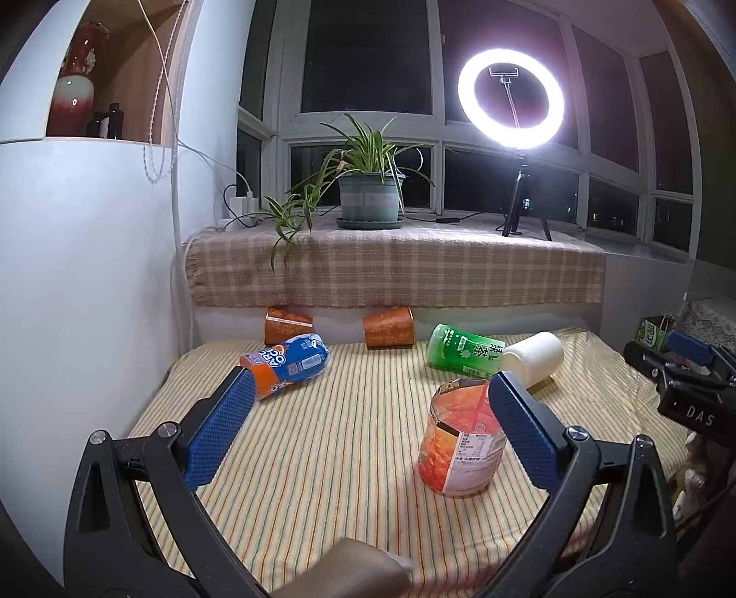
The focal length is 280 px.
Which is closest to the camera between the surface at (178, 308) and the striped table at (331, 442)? striped table at (331, 442)
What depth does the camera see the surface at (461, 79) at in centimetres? 49.1
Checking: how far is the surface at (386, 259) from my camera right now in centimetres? 49.1
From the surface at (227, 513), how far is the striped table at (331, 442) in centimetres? 14.7
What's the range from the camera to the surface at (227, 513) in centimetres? 18.0
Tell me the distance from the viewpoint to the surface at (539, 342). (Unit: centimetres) 36.4
